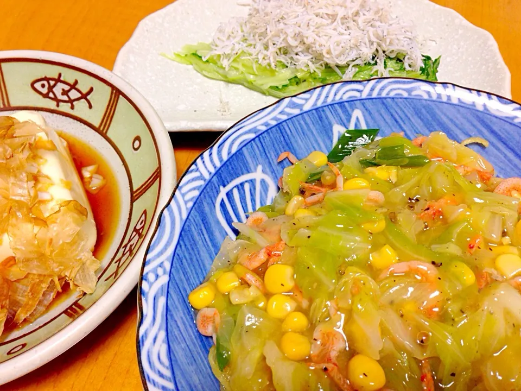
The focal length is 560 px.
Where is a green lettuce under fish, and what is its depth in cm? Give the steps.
Pixel: (287, 75)
Endpoints: (166, 55), (435, 77)
Apparent size = sqrt((435 - 166)^2 + (77 - 55)^2) = 270 px
Actual size: about 14.5 cm
Depth = focal length * actual size / apparent size = 560 * 14.5 / 270 = 30.1 cm
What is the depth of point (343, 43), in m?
0.291
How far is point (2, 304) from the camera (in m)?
0.194
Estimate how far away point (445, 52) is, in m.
0.307
